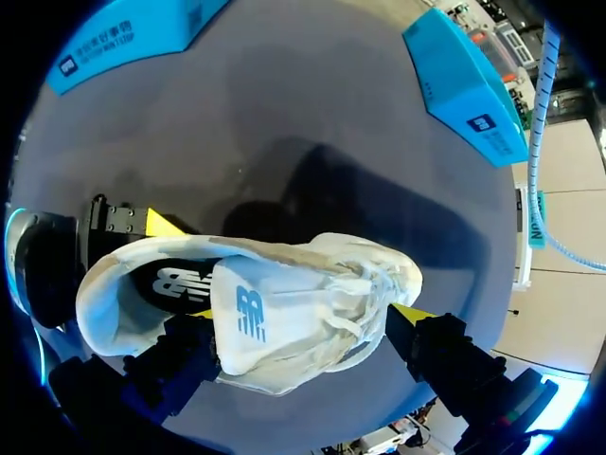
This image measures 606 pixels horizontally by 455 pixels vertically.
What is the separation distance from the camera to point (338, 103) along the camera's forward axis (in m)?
0.212

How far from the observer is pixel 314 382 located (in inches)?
8.00

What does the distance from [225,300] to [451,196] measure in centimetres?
35.8

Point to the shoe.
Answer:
[285, 285]

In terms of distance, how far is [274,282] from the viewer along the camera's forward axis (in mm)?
109

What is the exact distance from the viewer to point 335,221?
212mm

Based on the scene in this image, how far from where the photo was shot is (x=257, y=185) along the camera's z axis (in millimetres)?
183

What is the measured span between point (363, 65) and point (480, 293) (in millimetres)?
539

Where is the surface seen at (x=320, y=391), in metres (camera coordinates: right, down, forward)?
(0.006, 0.211, 0.206)

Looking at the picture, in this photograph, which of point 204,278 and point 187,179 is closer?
point 204,278

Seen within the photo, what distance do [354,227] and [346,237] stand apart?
0.085 ft

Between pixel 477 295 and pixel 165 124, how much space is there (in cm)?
63.6

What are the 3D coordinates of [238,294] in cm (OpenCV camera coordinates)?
(-4.0, 3.1, 9.4)

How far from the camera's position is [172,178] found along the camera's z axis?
15.3 cm

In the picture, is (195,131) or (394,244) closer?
(195,131)

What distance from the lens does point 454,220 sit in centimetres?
29.2

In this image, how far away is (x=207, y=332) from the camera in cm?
7.0

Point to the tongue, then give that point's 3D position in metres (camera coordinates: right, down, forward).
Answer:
[248, 318], at (-0.035, 0.044, 0.092)

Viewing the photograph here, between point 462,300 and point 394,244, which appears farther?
point 462,300

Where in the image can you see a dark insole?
(175, 282)
